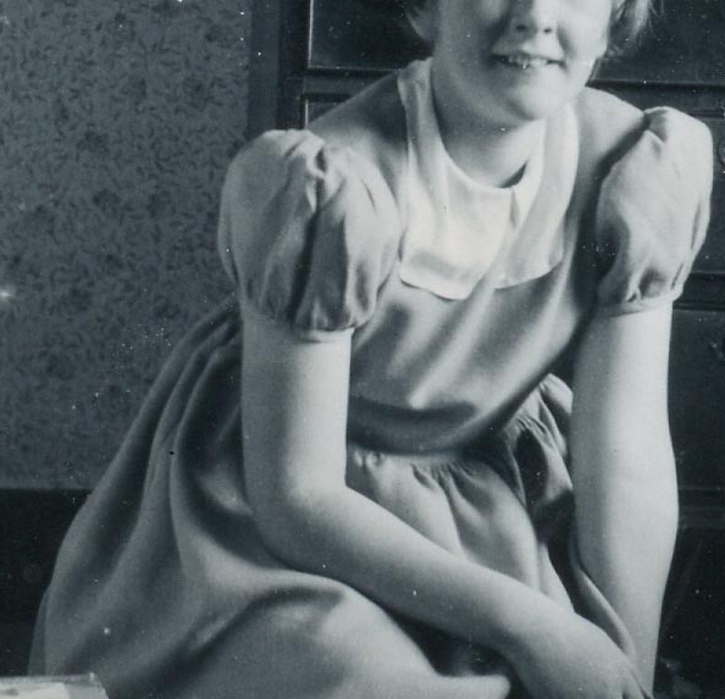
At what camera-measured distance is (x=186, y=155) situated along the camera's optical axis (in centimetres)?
252

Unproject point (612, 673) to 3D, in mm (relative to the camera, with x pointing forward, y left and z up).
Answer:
(1468, -190, -248)

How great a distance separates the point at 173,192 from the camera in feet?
8.26

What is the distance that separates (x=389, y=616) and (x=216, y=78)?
1.18m

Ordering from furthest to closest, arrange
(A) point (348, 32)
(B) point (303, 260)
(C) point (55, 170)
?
(C) point (55, 170), (A) point (348, 32), (B) point (303, 260)

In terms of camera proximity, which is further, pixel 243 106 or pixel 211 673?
pixel 243 106

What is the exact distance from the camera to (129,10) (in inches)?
97.8

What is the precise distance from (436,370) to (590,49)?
0.95 feet

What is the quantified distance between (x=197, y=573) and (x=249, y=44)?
3.71 ft

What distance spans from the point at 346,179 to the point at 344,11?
0.68 metres

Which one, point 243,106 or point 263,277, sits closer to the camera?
point 263,277

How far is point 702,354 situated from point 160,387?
73cm

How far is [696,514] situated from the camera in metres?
2.16

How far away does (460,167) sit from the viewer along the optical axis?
1.60 meters

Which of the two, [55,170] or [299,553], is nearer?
[299,553]

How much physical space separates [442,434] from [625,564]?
18 cm

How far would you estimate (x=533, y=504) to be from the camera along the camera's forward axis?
5.37 feet

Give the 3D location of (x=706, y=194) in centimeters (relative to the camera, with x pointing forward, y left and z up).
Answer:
(166, -29, 13)

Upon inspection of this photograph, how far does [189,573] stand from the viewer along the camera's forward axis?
4.98 feet

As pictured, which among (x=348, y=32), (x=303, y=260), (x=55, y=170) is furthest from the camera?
(x=55, y=170)

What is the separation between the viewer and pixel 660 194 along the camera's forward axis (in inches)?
63.1

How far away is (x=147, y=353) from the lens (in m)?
2.53

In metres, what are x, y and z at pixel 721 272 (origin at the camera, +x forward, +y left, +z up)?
(2.16, -0.40, 0.09)
